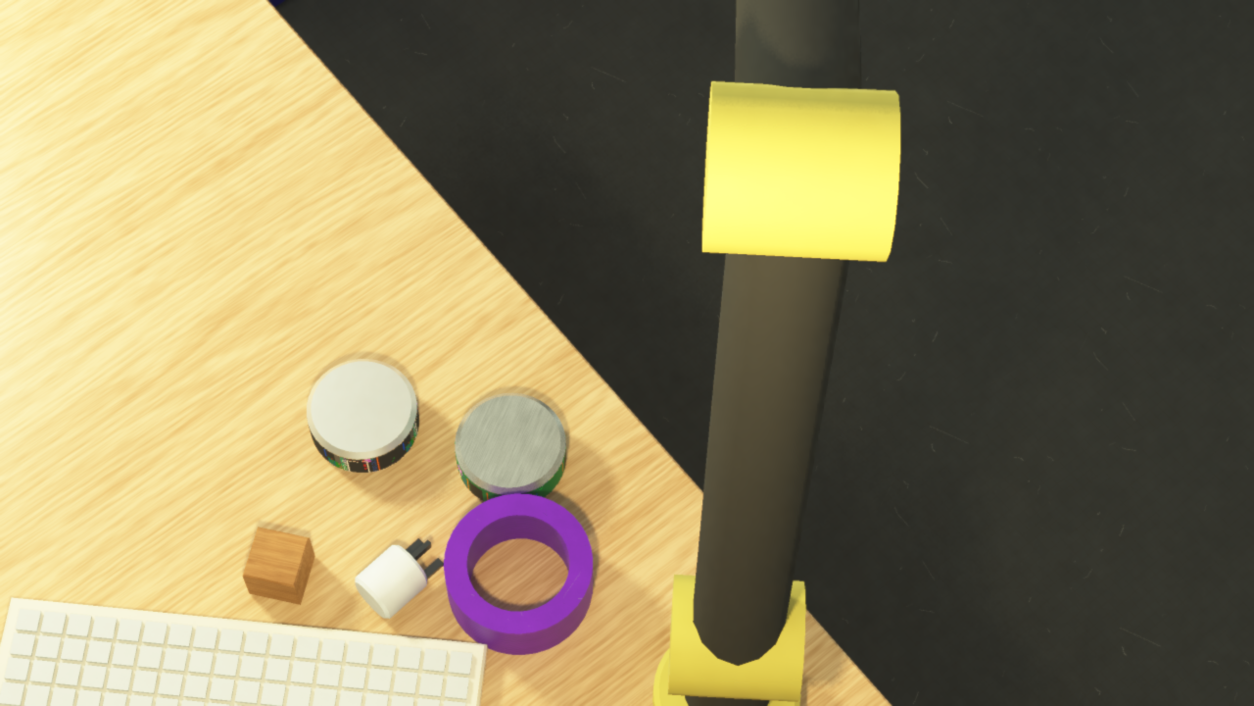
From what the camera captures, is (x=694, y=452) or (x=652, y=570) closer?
(x=652, y=570)

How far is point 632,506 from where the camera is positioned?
177.7 centimetres

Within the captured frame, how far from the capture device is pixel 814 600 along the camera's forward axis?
2.57m

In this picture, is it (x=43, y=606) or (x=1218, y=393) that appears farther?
(x=1218, y=393)

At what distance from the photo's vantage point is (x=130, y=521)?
1.77m

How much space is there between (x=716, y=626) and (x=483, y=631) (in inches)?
10.20

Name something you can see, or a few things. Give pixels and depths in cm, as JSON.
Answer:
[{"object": "plug", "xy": [395, 578], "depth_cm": 170.7}]

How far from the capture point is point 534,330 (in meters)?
1.84

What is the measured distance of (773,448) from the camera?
4.208 ft

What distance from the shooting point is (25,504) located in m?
1.77

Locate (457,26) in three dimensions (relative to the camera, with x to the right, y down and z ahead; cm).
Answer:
(-21.3, -40.8, 289.7)

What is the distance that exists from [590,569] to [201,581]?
29.8 centimetres

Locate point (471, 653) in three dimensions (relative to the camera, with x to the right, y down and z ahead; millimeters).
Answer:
(-115, 222, 1706)

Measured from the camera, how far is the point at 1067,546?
259.9 cm

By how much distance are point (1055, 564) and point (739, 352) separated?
4.788 ft

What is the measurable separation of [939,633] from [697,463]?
33.4cm

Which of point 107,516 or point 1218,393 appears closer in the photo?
point 107,516

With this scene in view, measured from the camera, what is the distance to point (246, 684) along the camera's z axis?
1.69 meters
